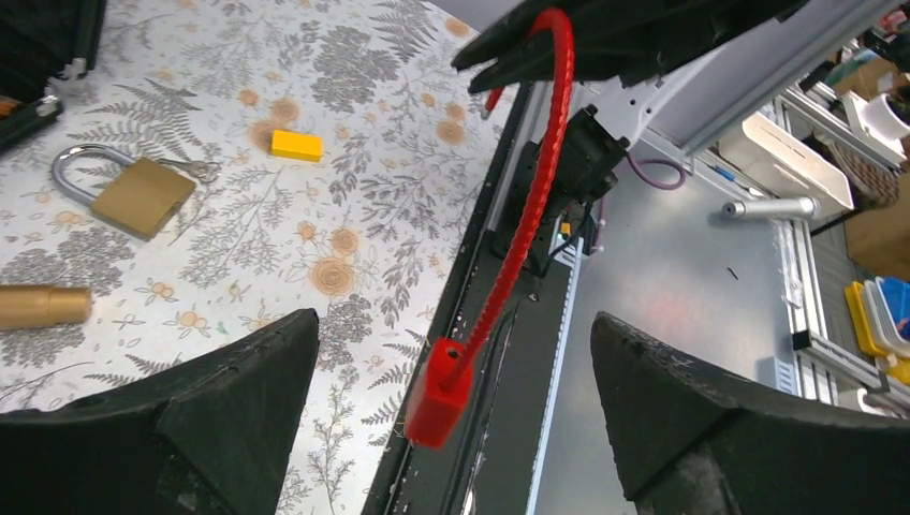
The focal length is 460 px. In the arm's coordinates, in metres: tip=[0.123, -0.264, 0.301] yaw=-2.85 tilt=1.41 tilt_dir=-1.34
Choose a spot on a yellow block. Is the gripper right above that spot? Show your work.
Yellow block: pixel (295, 145)
Where the gripper would land: (321, 445)
Offset right in the picture ≈ -0.073 m
Offset up in the picture ≈ 0.290 m
Picture right, in the arm's axes = (cos(yaw), sin(yaw)) = (cos(-2.85), sin(-2.85)) = (-0.958, -0.287)
Picture up, in the arm's axes = (-sin(yaw), cos(yaw)) = (0.287, -0.958)
Move = offset right * picture right + offset up * picture up = -0.073 * (-0.958, -0.287) + 0.290 * (0.287, -0.958) = (0.153, -0.257) m
Goal = tip + move = (0.123, -0.264) + (0.153, -0.257) = (0.276, -0.521) m
Distance to move = sqrt(0.153^2 + (-0.257)^2) = 0.299 m
Lined up (within 0.02 m)? 0.299 >= 0.02, so no
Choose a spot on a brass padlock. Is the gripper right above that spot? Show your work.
Brass padlock: pixel (149, 190)
Where the gripper would land: (321, 445)
Offset right in the picture ≈ -0.180 m
Offset up in the picture ≈ 0.194 m
Picture right, in the arm's axes = (cos(yaw), sin(yaw)) = (cos(-2.85), sin(-2.85)) = (-0.958, -0.287)
Picture up, in the arm's axes = (-sin(yaw), cos(yaw)) = (0.287, -0.958)
Move = offset right * picture right + offset up * picture up = -0.180 * (-0.958, -0.287) + 0.194 * (0.287, -0.958) = (0.228, -0.134) m
Goal = tip + move = (0.123, -0.264) + (0.228, -0.134) = (0.351, -0.398) m
Distance to move = sqrt(0.228^2 + (-0.134)^2) = 0.264 m
Lined up (within 0.02 m)? 0.264 >= 0.02, so no
